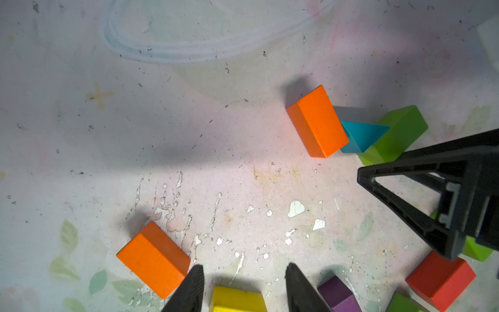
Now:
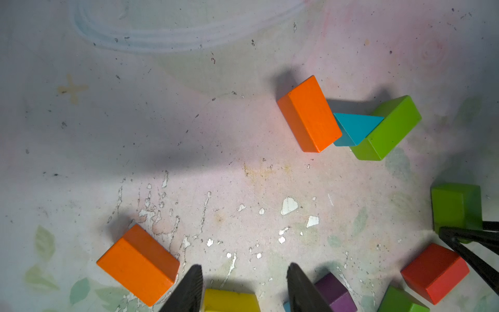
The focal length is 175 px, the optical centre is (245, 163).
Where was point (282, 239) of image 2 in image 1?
[289, 241]
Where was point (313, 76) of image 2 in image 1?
[321, 86]
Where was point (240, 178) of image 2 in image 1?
[250, 180]
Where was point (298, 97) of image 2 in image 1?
[307, 105]
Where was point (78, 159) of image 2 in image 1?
[102, 159]
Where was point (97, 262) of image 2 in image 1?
[117, 255]
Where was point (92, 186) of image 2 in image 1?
[113, 184]
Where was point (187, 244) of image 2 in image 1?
[198, 242]
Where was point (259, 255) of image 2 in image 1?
[266, 255]
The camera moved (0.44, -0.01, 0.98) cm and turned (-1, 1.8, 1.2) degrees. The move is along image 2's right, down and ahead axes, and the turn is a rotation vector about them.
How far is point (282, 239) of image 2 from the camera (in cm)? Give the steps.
Same point in image 1: (289, 241)
Lens distortion: small, but non-square pixels can throw off triangulation
Depth by eye ≈ 19.8 cm
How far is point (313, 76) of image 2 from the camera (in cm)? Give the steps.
Same point in image 1: (321, 86)
Lens distortion: small, but non-square pixels can throw off triangulation
Depth by eye ≈ 15.6 cm
